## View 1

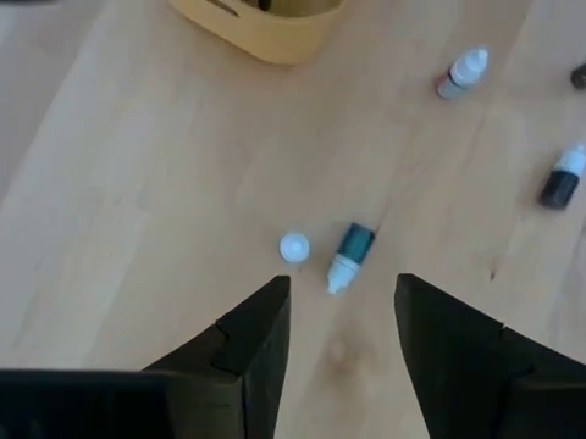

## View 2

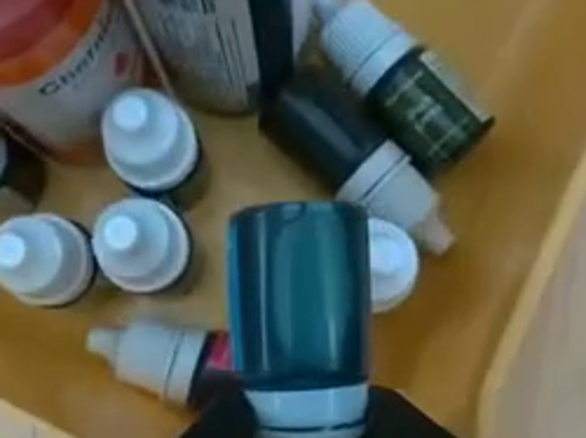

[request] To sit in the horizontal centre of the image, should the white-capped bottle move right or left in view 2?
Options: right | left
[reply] right
